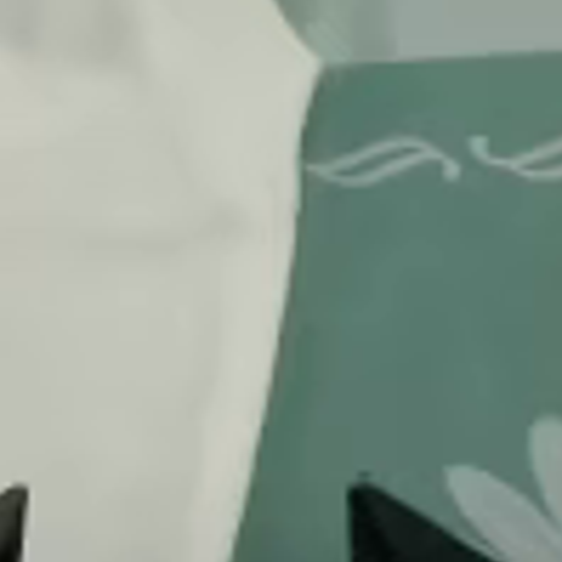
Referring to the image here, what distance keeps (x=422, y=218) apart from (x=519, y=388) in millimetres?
40

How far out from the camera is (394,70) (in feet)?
0.80

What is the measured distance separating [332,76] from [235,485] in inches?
3.99

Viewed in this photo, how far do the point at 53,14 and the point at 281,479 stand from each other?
11.4 cm

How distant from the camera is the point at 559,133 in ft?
0.78

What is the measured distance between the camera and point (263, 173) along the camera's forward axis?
261 millimetres

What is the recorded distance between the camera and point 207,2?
24.8 centimetres

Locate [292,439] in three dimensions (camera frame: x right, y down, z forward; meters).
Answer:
(0.002, 0.035, 0.287)

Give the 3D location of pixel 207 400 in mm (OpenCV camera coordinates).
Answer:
(-17, 27, 290)

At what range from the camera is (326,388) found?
0.28 m

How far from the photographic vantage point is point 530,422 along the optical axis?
0.27 m

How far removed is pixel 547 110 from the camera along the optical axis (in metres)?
0.24

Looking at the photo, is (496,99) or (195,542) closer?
(496,99)

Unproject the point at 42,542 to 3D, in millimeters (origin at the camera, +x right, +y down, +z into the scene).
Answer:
(-60, 66, 327)

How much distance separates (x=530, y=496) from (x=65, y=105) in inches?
4.95

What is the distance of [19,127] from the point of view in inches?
10.82

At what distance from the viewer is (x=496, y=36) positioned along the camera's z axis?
0.23 m

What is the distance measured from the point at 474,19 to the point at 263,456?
0.11 meters

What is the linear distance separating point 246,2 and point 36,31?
0.153 ft
